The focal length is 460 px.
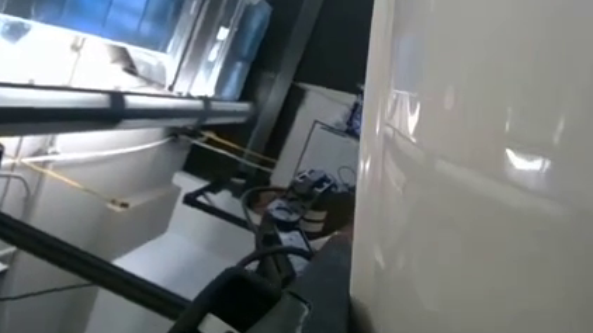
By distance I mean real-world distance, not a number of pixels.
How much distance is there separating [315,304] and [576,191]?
1.61 inches

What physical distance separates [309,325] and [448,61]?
0.132ft

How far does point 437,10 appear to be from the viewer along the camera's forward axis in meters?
0.06

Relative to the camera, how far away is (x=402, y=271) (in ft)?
0.20

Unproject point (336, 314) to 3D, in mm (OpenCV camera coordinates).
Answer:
(6, 22, 66)

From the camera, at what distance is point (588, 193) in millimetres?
43

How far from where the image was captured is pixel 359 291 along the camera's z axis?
0.223 ft

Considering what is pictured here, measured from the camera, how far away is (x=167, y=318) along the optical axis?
0.79 m

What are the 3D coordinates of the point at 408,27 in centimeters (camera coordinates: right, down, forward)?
(1.6, -2.0, 6.4)

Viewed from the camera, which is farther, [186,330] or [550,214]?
[186,330]

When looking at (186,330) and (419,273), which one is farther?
(186,330)

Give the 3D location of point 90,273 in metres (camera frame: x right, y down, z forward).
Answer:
(-0.350, 0.184, 0.815)

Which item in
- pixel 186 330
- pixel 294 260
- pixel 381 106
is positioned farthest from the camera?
pixel 294 260

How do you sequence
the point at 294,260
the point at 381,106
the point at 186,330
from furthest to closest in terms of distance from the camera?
1. the point at 294,260
2. the point at 186,330
3. the point at 381,106

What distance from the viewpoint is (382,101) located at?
0.226 feet

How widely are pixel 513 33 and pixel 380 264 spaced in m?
0.04

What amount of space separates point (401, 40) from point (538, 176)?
30 millimetres

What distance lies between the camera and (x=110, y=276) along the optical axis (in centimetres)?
81.1

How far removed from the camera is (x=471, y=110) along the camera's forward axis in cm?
5.3

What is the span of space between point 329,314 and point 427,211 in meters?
0.02

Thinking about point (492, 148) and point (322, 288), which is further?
point (322, 288)

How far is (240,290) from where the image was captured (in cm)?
23.8
